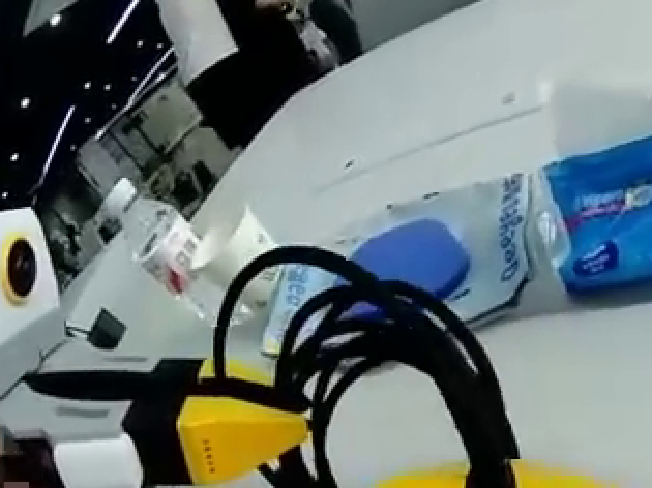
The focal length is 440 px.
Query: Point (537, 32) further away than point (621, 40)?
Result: Yes.
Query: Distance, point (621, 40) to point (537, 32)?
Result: 16.3 cm.
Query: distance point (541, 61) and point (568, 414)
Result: 41.3 cm.
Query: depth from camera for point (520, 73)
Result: 43.1 cm.
